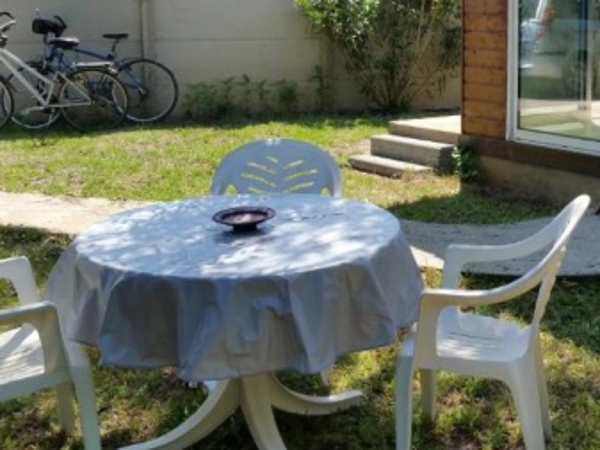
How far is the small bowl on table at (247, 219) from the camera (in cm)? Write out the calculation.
Opposite edges: (213, 219), (275, 212)
Actual size ≈ 20.3 cm
Apparent size = √((275 − 213)² + (219 − 212)²) = 62 px
Focal length ≈ 1030 px
Depth = focal length × actual size ÷ apparent size = 1030 × 20.3 ÷ 62 = 337.2 cm
